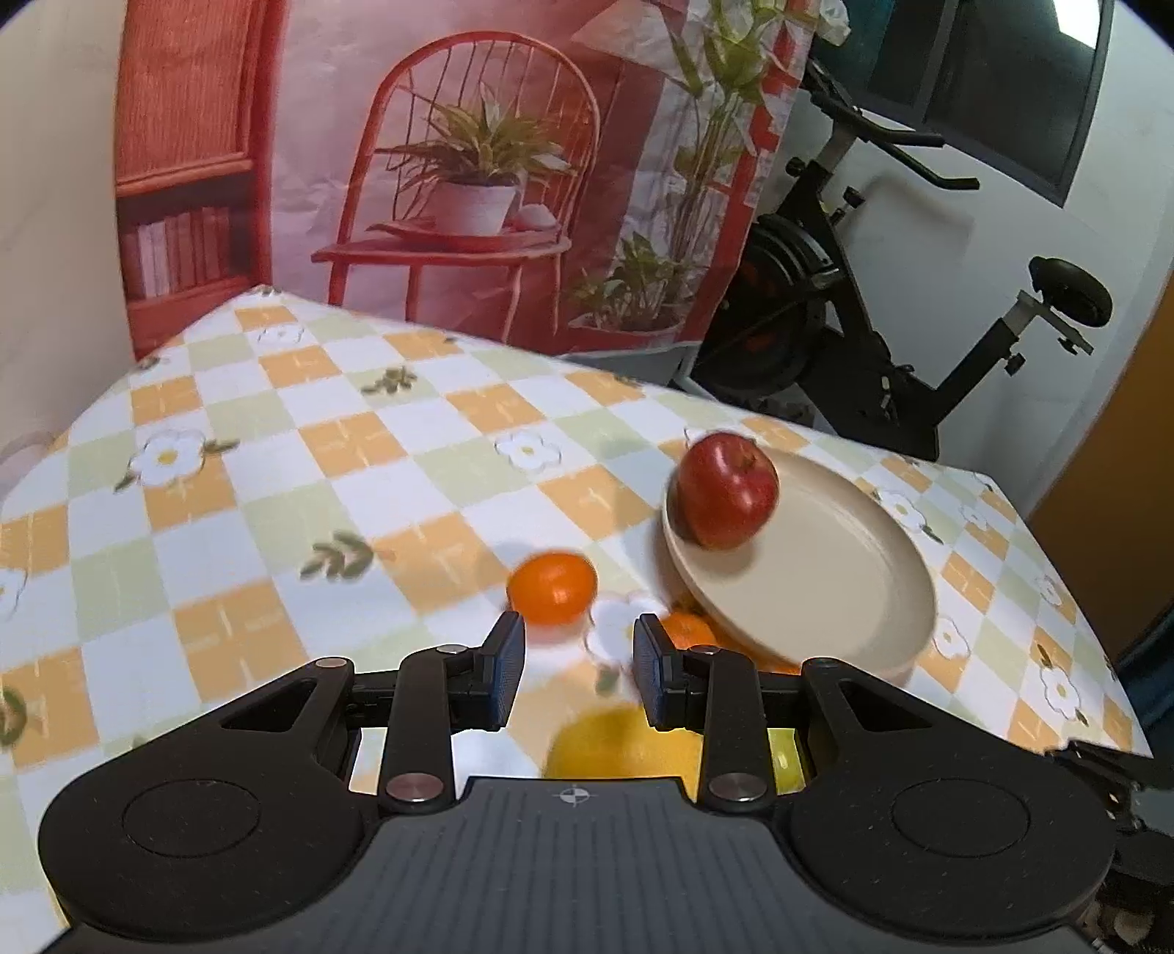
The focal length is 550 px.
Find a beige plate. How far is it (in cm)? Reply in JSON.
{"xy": [829, 581], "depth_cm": 32.5}
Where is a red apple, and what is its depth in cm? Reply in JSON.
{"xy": [727, 485], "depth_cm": 29.1}
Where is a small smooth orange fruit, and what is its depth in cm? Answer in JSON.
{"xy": [552, 588], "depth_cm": 24.6}
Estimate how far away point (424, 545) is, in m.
0.280
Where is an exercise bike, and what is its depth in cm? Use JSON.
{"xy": [768, 339], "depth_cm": 130.4}
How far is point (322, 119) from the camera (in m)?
0.522
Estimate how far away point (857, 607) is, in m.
0.311
